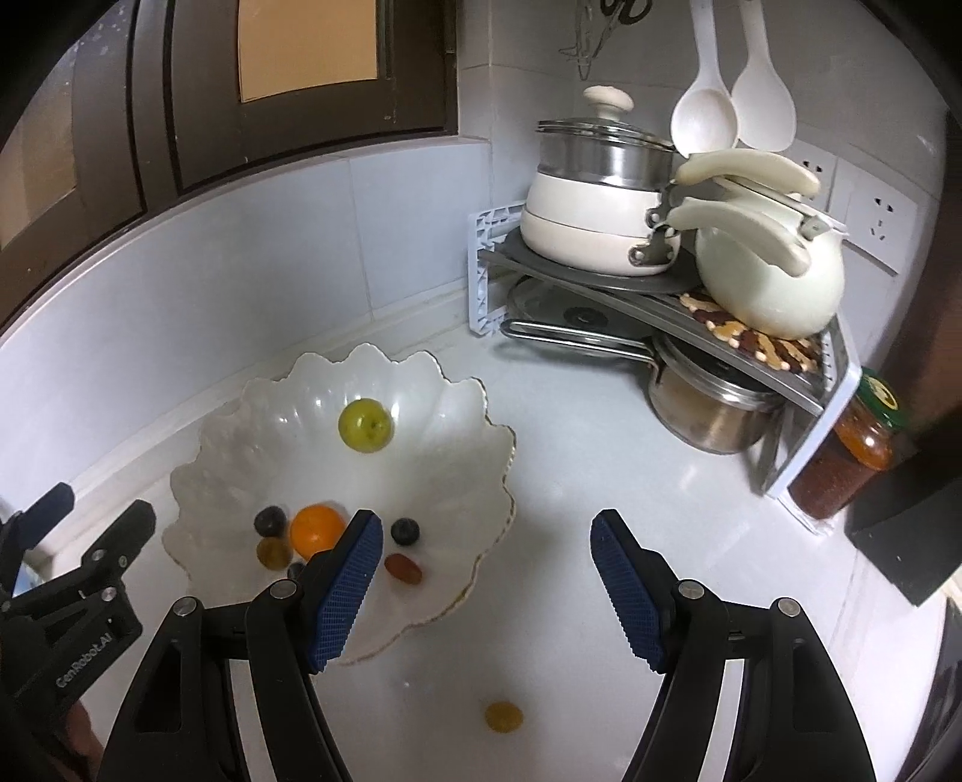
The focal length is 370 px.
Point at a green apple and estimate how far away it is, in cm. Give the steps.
Pixel: (365, 426)
Endpoints: (346, 405), (384, 446)
Apparent size = √((384 − 346)² + (446 − 405)²) = 56 px
Actual size ≈ 4.9 cm
Depth = focal length × actual size ÷ apparent size = 370 × 4.9 ÷ 56 = 32.4 cm
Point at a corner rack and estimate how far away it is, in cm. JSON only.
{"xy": [674, 301], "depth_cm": 29.8}
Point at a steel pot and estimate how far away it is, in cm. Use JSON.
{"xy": [710, 409], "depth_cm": 30.0}
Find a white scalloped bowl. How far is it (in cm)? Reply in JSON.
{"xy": [457, 421], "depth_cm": 31.2}
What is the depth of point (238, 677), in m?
0.18
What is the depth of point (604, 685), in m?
0.19
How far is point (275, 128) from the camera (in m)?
0.26
